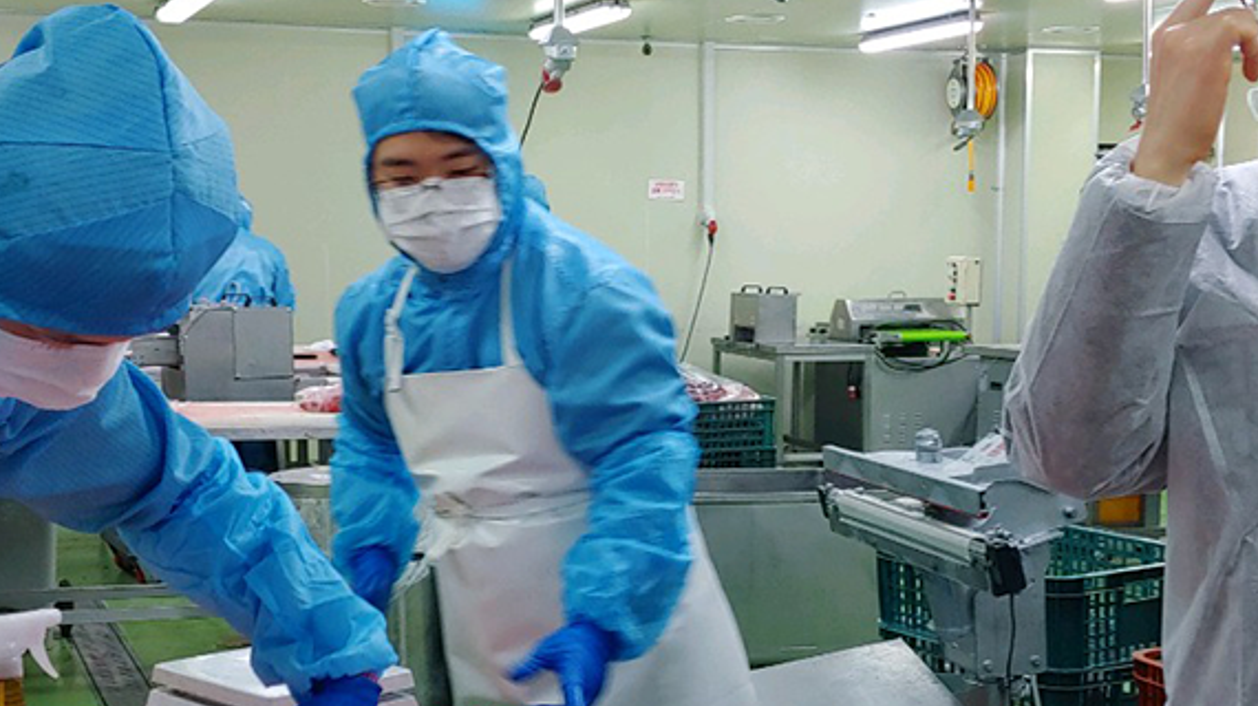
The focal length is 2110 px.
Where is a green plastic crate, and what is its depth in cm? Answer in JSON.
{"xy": [1073, 596], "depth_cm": 306.5}
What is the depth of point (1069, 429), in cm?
183.9
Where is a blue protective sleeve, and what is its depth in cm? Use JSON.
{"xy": [619, 442], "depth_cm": 248.1}
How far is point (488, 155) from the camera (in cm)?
251.5
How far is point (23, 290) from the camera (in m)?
1.429
